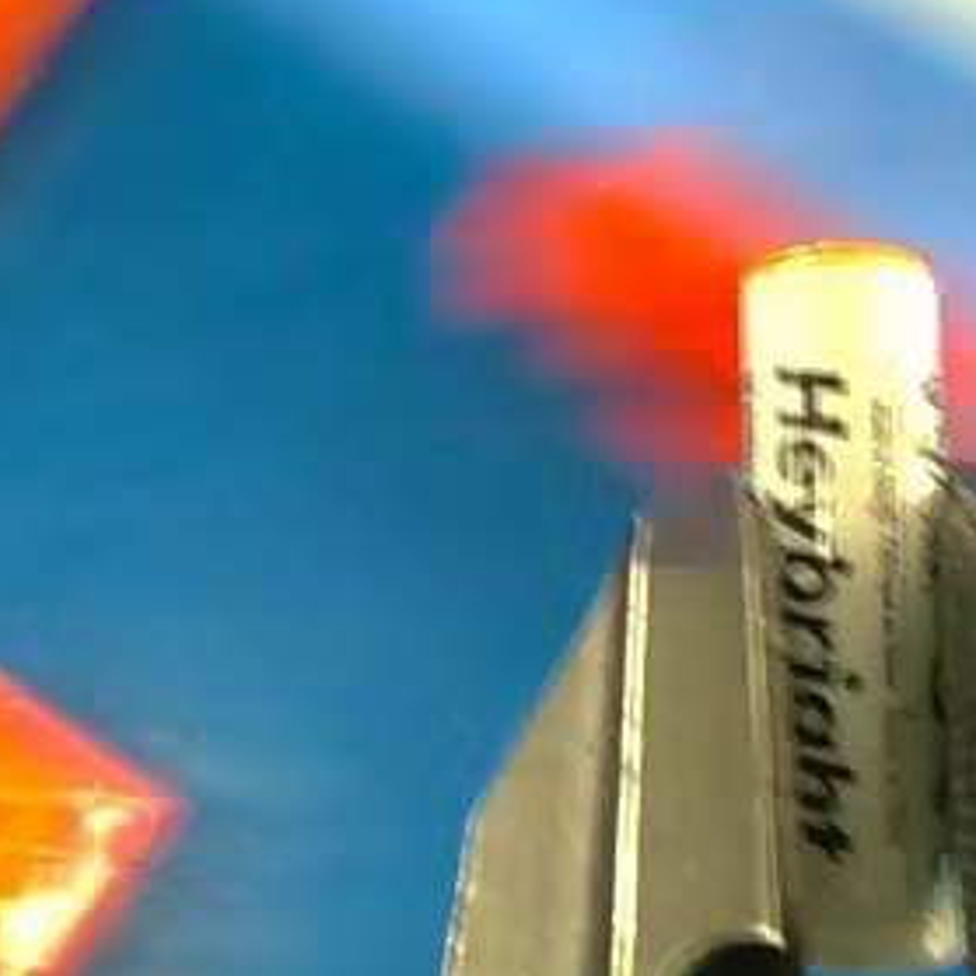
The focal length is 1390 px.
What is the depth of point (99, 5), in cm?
20.5
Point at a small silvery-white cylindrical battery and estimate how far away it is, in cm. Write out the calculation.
Pixel: (837, 316)
Opposite edges: (838, 243), (862, 970)
Span in the image = sqrt((862 - 838)^2 + (970 - 243)^2) = 727 px
Physical span ≈ 4.7 cm
Depth = focal length * physical span / span in the image = 1390 * 4.7 / 727 = 9.0 cm
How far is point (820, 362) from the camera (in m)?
0.09
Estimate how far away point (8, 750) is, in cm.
16.5
